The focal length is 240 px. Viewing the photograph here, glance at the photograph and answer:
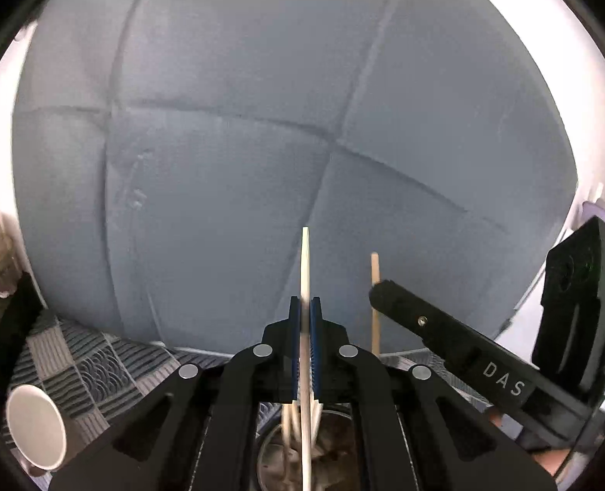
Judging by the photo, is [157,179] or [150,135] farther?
[157,179]

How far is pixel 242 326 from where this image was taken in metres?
0.270

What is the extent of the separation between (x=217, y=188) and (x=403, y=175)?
6.46 inches

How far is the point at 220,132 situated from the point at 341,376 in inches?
6.78

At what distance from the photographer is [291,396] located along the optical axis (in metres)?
0.064

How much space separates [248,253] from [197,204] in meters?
0.065

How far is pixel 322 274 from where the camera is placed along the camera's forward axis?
0.244 metres

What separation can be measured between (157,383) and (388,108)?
0.400 metres

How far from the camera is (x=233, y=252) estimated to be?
0.700 ft

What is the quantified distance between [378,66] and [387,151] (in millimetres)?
76

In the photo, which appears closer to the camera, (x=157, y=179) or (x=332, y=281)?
(x=157, y=179)

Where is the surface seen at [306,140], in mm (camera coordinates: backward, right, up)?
(-172, 3, 81)

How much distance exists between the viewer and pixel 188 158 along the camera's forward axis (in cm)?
16.2

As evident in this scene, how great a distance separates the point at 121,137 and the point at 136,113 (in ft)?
0.079

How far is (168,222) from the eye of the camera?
187 mm

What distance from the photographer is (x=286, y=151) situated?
174mm

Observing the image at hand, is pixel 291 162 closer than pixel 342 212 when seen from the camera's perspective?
Yes

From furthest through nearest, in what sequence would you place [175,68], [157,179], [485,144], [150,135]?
[485,144]
[157,179]
[150,135]
[175,68]

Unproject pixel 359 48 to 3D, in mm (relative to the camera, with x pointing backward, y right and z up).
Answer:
(-135, 45, 156)

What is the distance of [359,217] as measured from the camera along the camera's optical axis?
21.6 centimetres

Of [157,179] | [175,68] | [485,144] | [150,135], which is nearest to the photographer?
[175,68]

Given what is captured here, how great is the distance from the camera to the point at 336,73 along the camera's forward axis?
0.146 metres

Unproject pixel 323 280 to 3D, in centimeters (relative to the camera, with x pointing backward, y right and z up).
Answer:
(-24.9, 2.3, -3.7)
